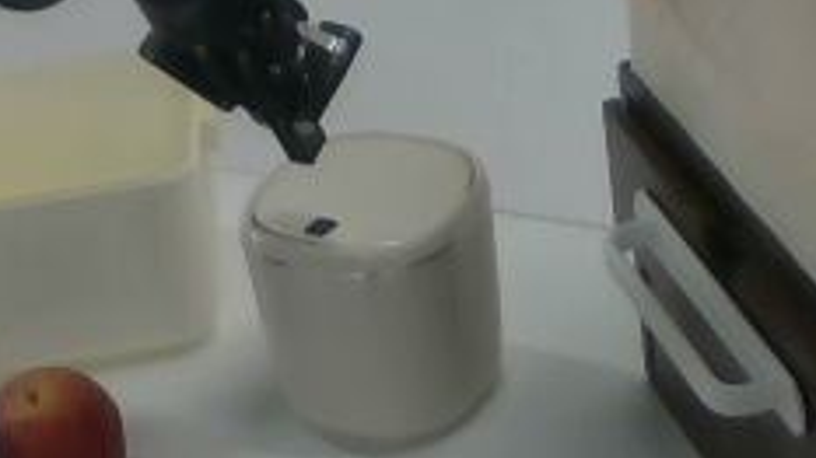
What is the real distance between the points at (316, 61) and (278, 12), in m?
0.036
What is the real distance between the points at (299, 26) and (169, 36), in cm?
6.5
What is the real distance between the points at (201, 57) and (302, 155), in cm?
9.0
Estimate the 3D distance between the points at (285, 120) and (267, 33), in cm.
7.2
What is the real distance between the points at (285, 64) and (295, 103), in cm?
3.6
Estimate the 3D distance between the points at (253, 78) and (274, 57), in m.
0.020
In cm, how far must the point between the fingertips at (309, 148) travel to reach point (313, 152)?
1.4
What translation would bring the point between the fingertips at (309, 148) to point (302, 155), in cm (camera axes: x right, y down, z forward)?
-0.3, 0.5, -1.4
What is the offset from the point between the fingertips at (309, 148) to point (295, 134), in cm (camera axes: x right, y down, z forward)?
-0.6, -0.5, -2.5
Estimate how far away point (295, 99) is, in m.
1.095
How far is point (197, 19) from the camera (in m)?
1.014
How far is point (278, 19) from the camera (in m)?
1.036
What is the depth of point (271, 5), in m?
1.029
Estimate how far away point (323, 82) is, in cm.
106.0
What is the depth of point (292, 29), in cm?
104.1
